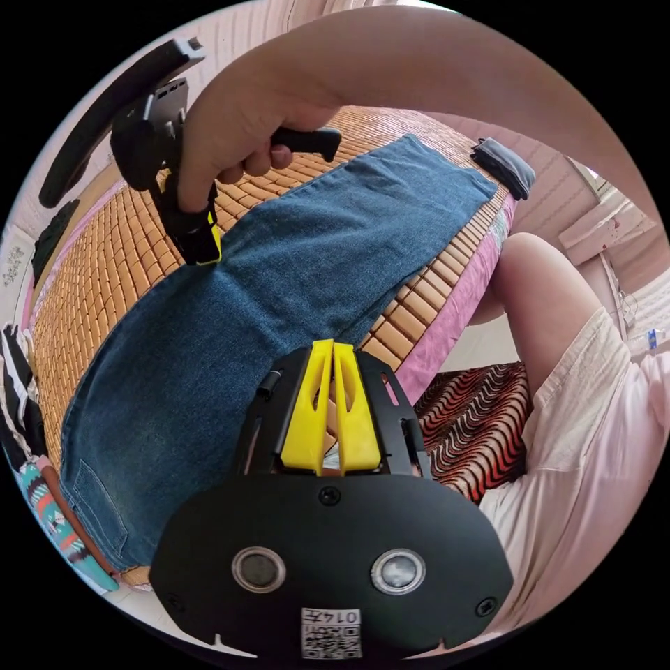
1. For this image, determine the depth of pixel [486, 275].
around 0.289 m
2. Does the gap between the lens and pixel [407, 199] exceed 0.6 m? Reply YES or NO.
NO
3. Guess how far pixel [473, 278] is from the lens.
around 0.268 m
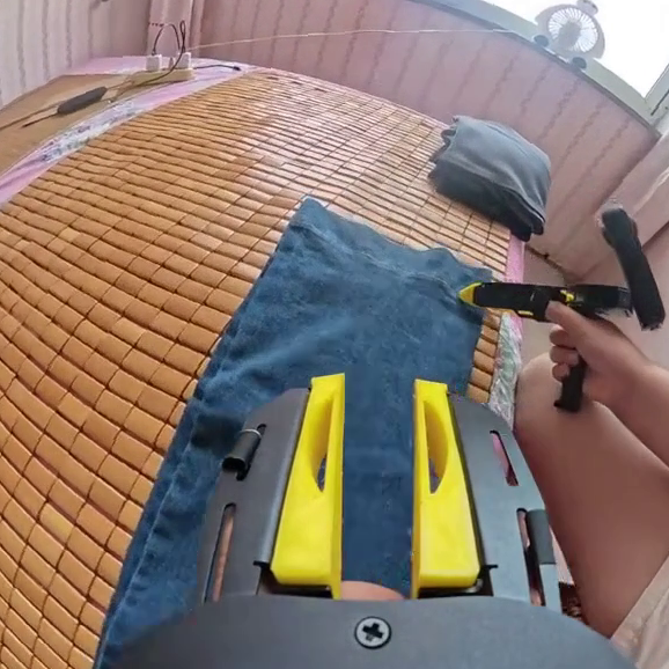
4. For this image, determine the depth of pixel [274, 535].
around 0.065 m
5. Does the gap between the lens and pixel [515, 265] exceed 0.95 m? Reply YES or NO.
NO
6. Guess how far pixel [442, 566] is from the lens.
around 0.054 m
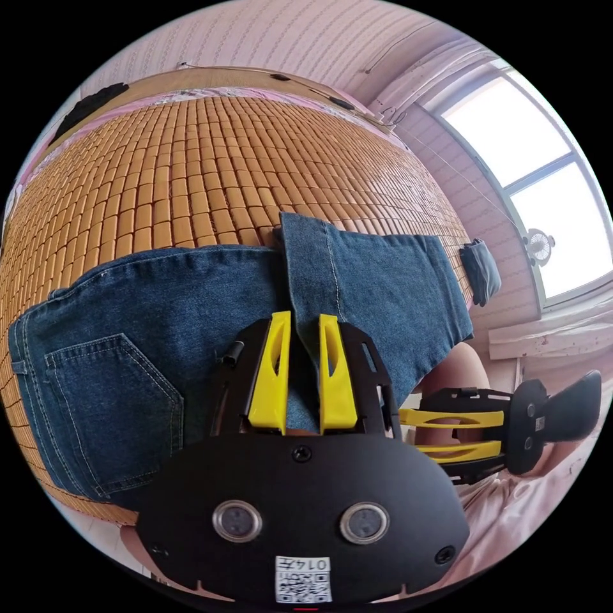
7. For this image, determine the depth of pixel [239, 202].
around 0.216 m
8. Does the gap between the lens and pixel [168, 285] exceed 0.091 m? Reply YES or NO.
YES
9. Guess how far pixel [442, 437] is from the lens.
around 0.260 m
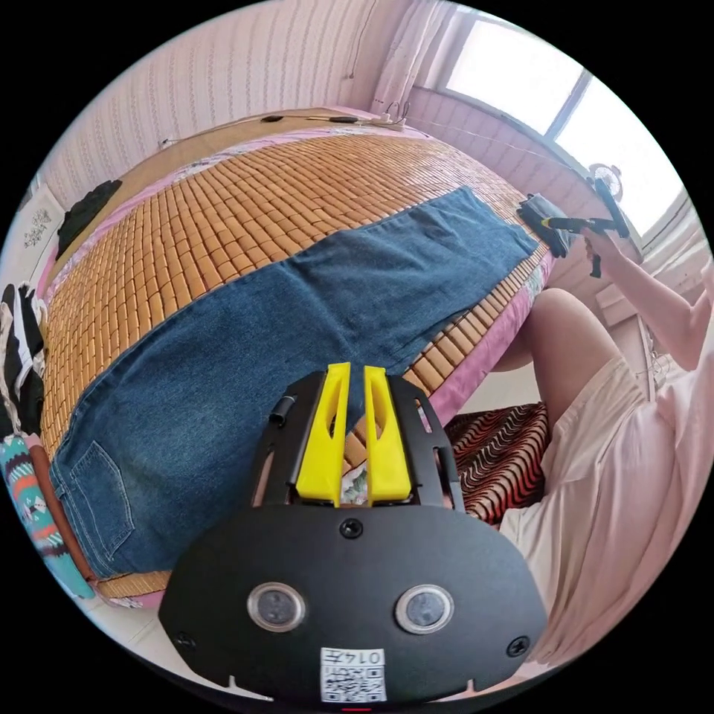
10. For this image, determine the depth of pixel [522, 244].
around 0.448 m
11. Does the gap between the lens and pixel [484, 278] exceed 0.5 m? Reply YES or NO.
NO
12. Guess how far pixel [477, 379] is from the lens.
around 0.316 m
